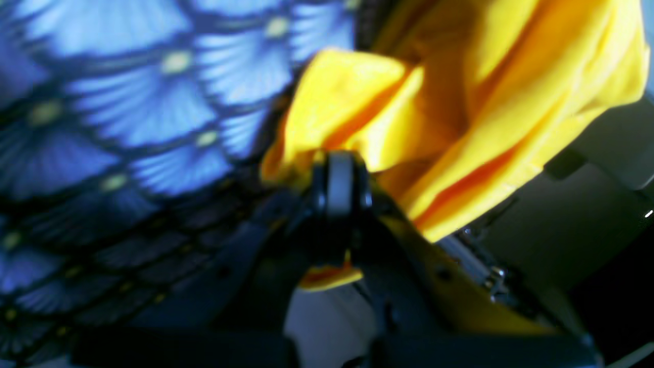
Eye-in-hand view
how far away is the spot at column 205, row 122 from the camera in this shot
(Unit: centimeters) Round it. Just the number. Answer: 9
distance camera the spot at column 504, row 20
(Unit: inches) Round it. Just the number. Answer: 4
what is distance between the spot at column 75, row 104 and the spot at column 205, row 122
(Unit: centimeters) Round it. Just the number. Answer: 3
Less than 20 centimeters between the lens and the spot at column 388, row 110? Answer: Yes
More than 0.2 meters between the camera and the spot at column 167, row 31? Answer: No
